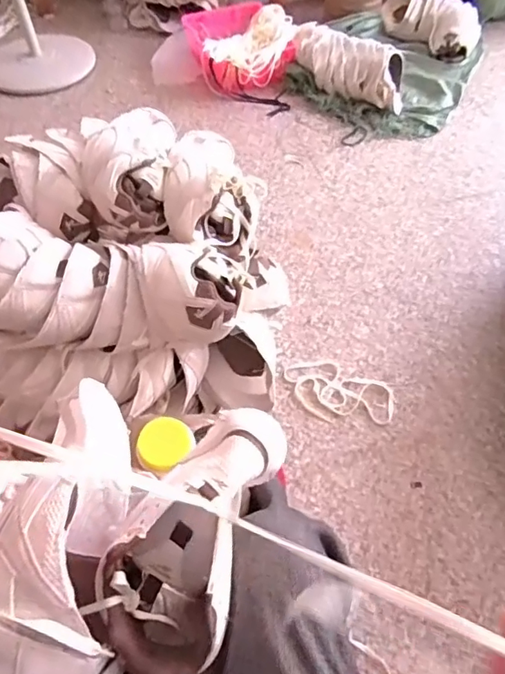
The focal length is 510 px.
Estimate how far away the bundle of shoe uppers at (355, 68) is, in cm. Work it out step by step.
Opposite edges: (294, 43), (401, 77)
True size ≈ 36.0 cm
Size in pixels = √((401 − 294)² + (77 − 43)²) = 112 px
Distance = focal length × true size / size in pixels = 510 × 36.0 / 112 = 163.9 cm
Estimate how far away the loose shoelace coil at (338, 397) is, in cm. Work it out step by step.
Opposite edges: (287, 382), (392, 388)
True size ≈ 21.4 cm
Size in pixels = √((392 − 287)² + (388 − 382)²) = 105 px
Distance = focal length × true size / size in pixels = 510 × 21.4 / 105 = 103.9 cm
